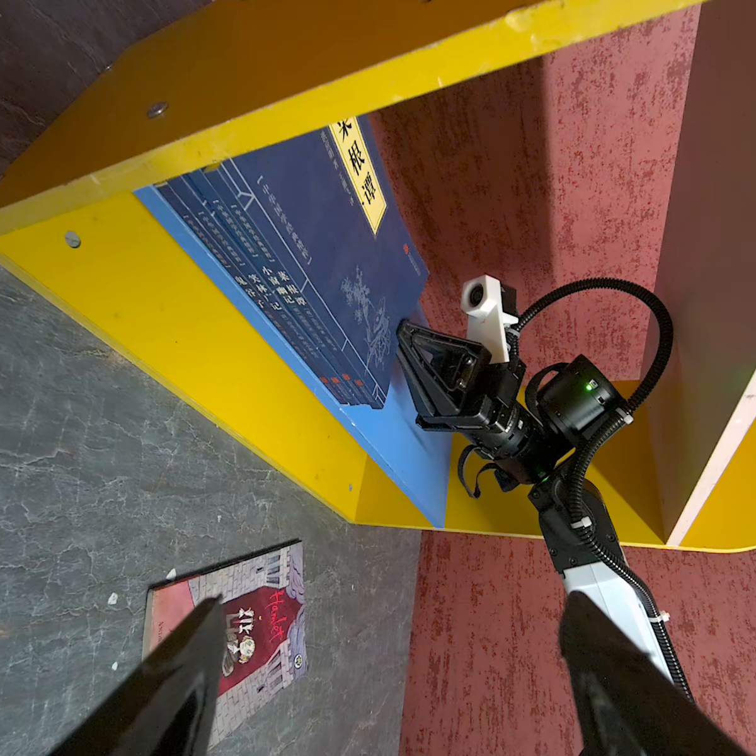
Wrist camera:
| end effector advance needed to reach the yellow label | 23.8 centimeters |
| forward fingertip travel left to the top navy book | 20.5 centimeters |
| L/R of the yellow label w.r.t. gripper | Left |
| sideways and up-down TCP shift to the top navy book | Left 3.0 centimeters, then up 4.4 centimeters |
